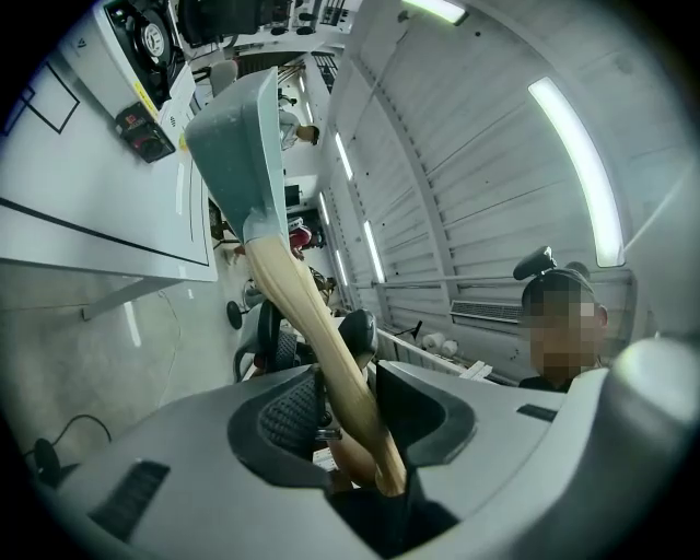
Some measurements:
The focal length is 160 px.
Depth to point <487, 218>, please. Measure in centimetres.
roughly 162.7 cm
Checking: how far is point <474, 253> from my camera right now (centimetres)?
roughly 182.1 cm
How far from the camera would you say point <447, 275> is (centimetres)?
roughly 219.3 cm
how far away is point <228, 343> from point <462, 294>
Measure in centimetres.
roughly 318.3 cm
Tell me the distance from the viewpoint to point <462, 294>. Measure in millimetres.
roughly 1962 mm
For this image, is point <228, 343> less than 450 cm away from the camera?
yes
